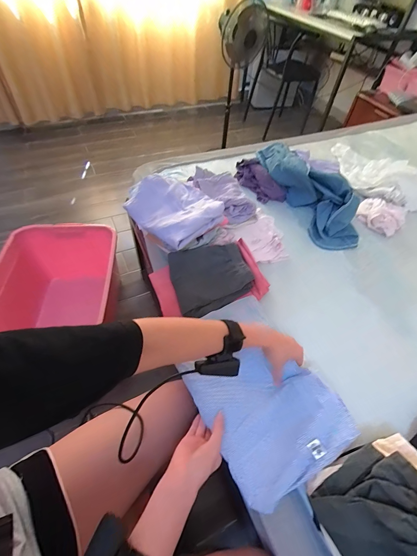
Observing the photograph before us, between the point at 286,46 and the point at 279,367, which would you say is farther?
the point at 286,46

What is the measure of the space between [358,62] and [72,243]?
95.53 inches

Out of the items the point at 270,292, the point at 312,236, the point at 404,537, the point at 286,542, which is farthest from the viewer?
the point at 312,236

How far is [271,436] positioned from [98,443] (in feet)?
1.01

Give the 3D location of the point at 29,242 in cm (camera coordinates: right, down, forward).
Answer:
(-76.2, -15.0, 116.0)

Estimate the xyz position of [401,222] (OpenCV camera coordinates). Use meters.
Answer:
(0.570, -0.165, 0.804)

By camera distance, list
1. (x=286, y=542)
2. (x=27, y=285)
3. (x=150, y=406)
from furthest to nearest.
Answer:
(x=27, y=285) → (x=150, y=406) → (x=286, y=542)

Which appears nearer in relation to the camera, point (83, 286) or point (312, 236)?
point (312, 236)

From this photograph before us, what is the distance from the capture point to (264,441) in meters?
0.46

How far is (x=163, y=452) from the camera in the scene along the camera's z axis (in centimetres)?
51.4

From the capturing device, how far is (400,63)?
1702mm

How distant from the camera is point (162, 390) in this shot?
0.57 m

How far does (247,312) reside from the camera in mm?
618

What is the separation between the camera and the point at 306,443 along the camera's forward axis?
0.44 metres

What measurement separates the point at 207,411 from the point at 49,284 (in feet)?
3.56

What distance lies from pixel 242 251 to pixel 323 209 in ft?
0.98

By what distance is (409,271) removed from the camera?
0.72m

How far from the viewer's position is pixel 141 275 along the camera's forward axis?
1.28 m

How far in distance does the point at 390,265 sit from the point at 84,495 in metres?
0.84

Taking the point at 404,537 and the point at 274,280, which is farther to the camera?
the point at 274,280

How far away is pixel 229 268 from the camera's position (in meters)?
0.63

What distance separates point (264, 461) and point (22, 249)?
1.23 metres

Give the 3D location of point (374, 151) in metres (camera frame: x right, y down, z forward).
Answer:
(0.672, -0.513, 1.103)
